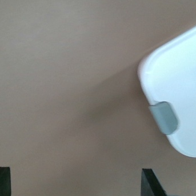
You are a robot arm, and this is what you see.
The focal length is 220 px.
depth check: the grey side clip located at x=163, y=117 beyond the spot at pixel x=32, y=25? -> no
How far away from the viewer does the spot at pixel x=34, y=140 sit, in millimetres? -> 557 millimeters
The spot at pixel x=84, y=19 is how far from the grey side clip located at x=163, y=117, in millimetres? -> 278 millimeters
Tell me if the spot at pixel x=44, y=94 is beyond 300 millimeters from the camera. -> yes
